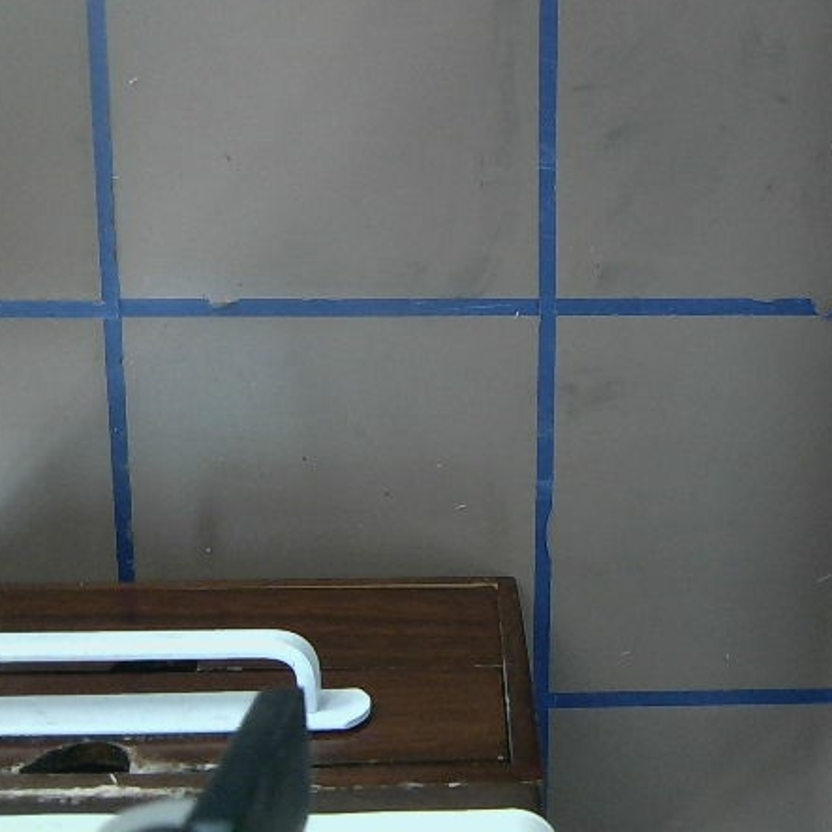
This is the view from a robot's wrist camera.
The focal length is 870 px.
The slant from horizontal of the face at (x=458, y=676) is 86°.
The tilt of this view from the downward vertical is 11°.
